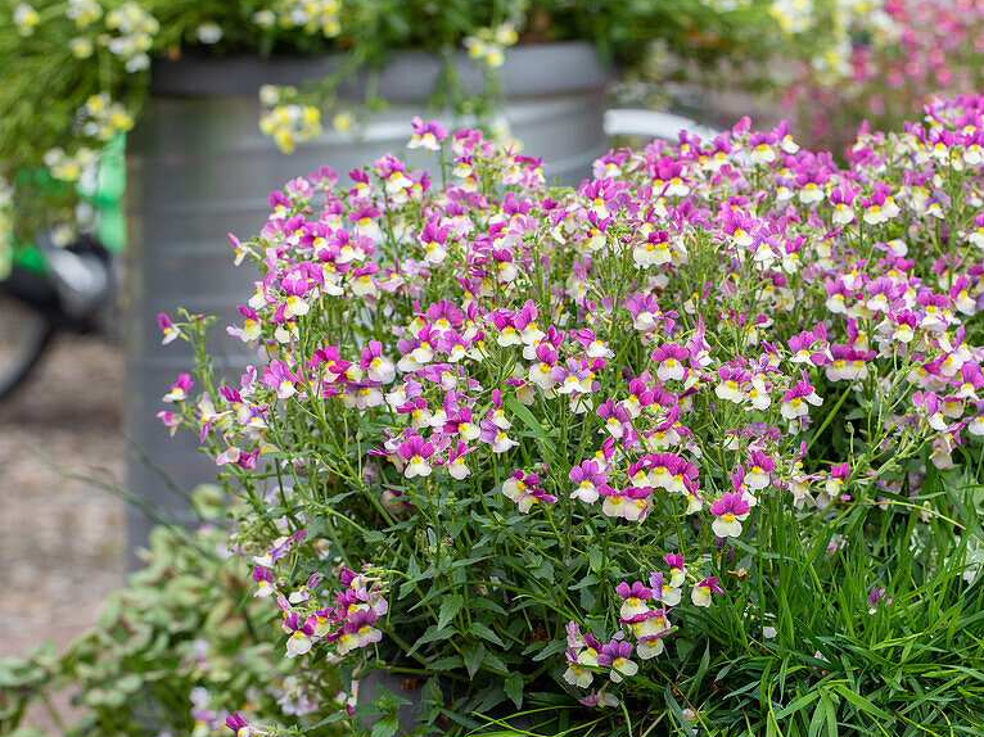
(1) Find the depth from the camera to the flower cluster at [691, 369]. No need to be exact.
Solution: approximately 3ft
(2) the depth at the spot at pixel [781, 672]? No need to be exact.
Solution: approximately 3ft
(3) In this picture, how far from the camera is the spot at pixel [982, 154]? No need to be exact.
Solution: approximately 4ft
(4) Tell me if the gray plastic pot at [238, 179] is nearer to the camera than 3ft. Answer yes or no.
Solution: no
